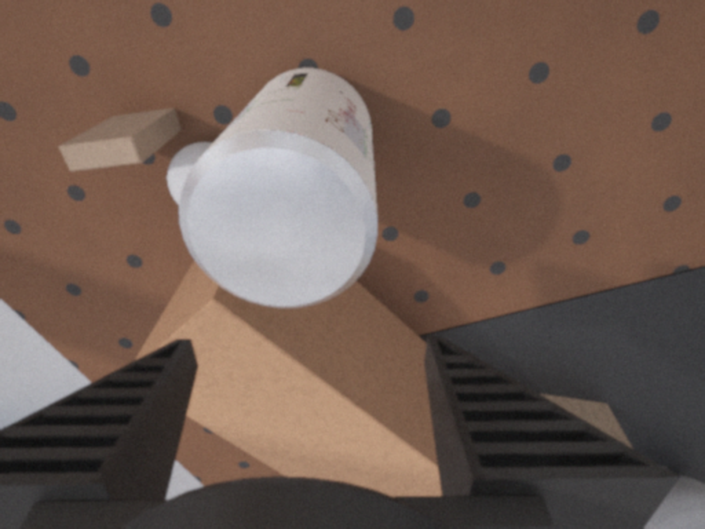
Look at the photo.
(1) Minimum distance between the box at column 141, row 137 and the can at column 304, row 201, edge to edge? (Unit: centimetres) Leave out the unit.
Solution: 3.9
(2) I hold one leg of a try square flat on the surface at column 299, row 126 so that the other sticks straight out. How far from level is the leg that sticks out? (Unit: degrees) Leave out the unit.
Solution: 0
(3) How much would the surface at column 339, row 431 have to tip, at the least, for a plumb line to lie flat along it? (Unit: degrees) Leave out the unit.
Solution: 90
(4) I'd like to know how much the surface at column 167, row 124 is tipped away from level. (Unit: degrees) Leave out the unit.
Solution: 90
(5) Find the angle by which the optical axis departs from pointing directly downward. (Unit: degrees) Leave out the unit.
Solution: 32
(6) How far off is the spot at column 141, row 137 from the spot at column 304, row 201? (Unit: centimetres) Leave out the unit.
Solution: 11.2
